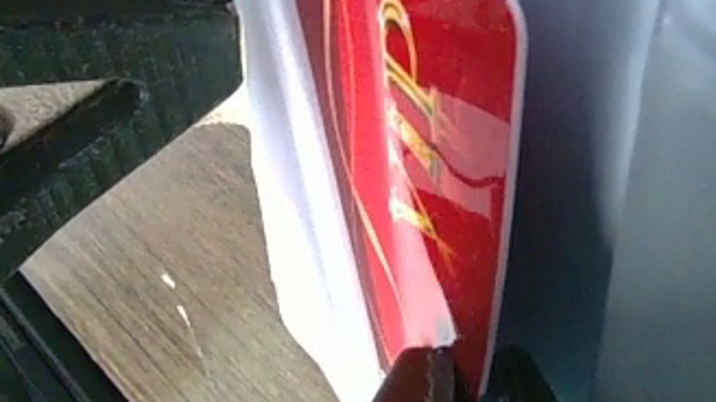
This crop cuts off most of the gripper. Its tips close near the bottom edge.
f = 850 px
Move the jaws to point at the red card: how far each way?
5 millimeters left and 39 millimeters up, then it's aligned.
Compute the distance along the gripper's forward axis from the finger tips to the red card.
The red card: 10 millimeters.
